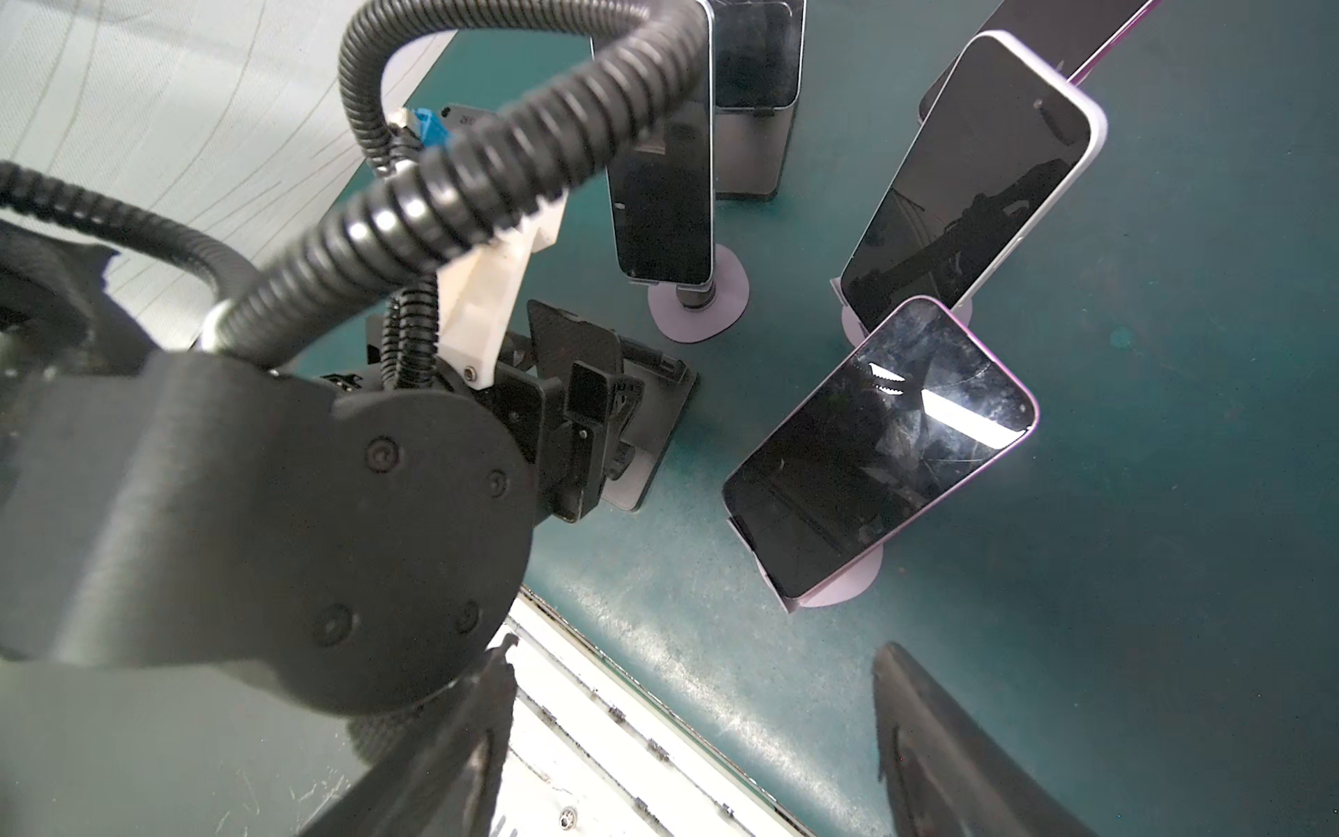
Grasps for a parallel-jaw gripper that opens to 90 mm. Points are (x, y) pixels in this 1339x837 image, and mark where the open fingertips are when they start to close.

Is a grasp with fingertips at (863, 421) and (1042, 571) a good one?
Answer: No

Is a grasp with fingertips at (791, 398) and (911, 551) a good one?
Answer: Yes

